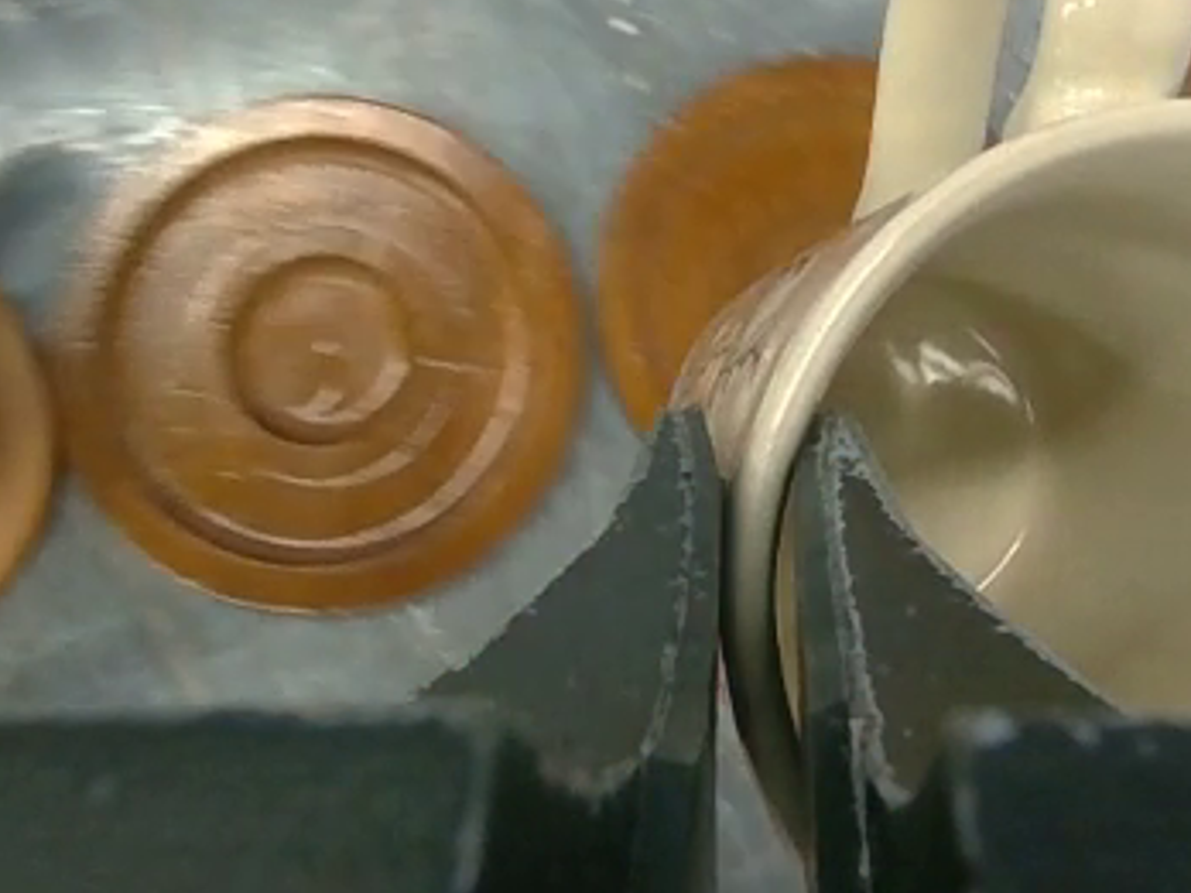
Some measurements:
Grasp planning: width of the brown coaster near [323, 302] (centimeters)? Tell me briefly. Around 10.7 cm across.
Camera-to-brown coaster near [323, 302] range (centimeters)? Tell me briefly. 31.7 cm.
